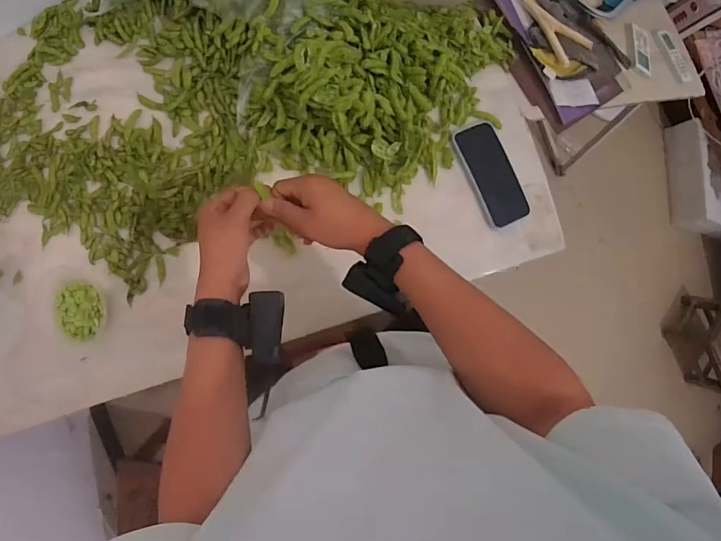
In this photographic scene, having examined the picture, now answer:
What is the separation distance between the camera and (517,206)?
682 mm

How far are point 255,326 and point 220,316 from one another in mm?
35

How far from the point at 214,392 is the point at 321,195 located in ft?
0.707

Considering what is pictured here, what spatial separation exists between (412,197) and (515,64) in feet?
1.104

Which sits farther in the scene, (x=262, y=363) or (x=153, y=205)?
(x=153, y=205)

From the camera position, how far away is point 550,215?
0.706m

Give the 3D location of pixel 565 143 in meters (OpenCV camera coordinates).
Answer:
(0.768, -0.478, 1.522)

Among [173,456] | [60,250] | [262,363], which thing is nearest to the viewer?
[173,456]

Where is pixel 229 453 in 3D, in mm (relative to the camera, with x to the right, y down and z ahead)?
(-111, 160, 363)

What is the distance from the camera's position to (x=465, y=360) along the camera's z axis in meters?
0.399

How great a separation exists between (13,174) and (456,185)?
707 millimetres

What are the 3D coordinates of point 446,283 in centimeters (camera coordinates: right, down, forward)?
(7.7, 1.0, 40.5)

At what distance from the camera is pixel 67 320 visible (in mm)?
569

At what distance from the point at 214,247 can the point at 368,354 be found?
7.29 inches

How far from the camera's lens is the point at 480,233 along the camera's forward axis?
0.692m

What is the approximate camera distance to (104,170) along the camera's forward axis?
1.956ft

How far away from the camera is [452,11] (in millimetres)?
652

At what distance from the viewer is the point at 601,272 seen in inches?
61.88

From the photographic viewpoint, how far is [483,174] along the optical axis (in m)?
0.681

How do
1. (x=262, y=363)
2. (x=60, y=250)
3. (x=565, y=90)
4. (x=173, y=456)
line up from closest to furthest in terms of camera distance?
(x=173, y=456) → (x=262, y=363) → (x=60, y=250) → (x=565, y=90)

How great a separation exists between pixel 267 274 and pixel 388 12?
1.545ft

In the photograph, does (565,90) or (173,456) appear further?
(565,90)
